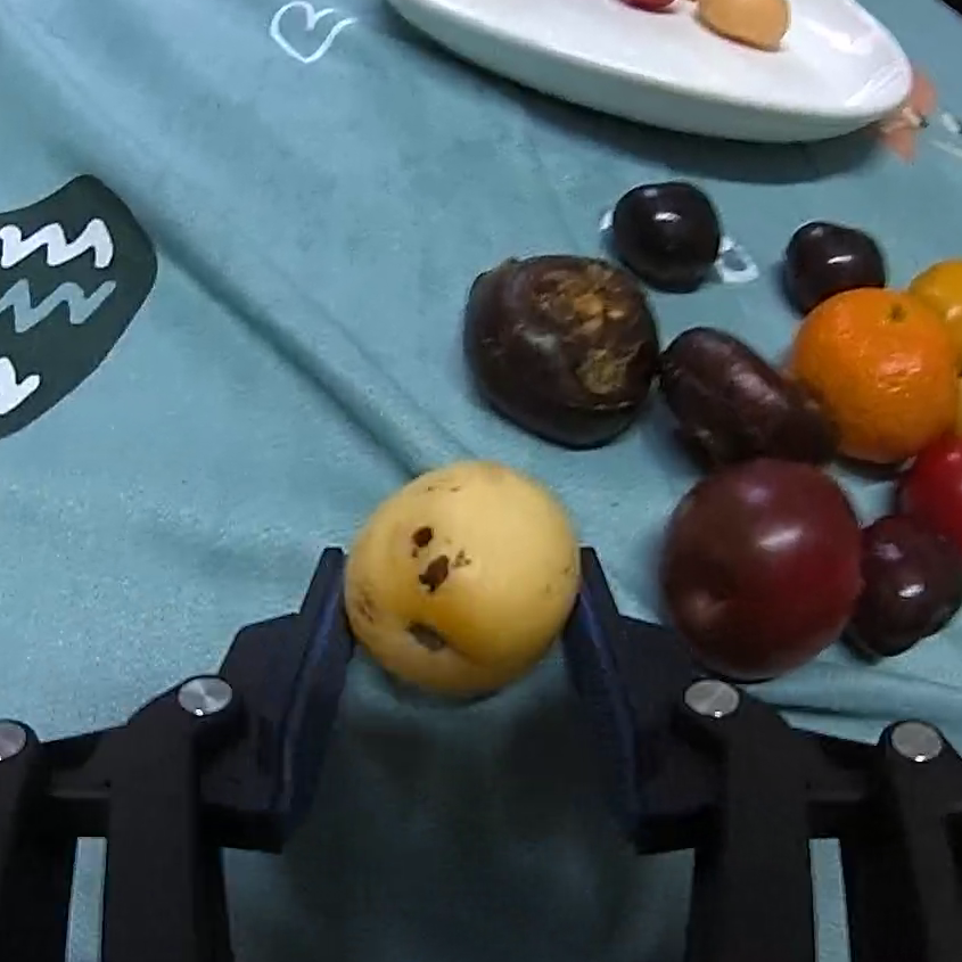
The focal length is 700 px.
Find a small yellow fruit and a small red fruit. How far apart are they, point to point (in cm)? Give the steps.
Small yellow fruit: pixel (465, 570), depth ≈ 9.7 cm
Small red fruit: pixel (958, 488), depth ≈ 12.6 cm
Gap across the image ≈ 11.1 cm
Depth gap = 12.6 - 9.7 = 2.9 cm
Total distance = √(gap across the image² + depth gap²) = √(11.1² + 2.9²) = 11.5 cm
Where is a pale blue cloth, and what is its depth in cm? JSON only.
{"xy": [458, 956], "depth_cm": 8.7}
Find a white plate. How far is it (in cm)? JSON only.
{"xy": [819, 67], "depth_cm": 27.8}
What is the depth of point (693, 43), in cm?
27.8
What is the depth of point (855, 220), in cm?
21.5
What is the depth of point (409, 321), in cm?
17.0
